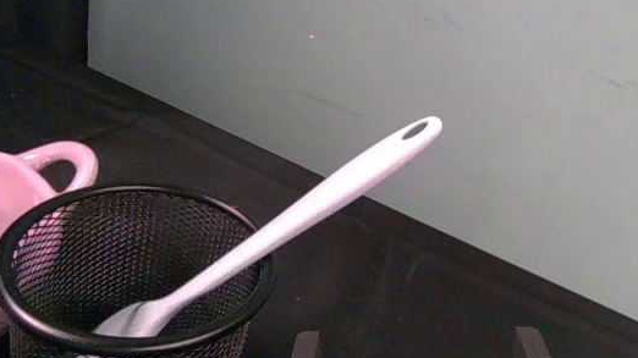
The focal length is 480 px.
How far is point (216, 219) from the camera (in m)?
0.21
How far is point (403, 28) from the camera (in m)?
0.69
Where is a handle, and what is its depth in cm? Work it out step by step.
Position in the image: (397, 149)
Endpoints: (167, 307), (440, 120)
Span in pixels = √((440 − 167)² + (307 − 120)²) = 331 px
Actual span ≈ 13.0 cm
Distance = focal length × actual span ÷ span in pixels = 480 × 13.0 ÷ 331 = 18.9 cm
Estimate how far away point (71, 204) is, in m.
0.19
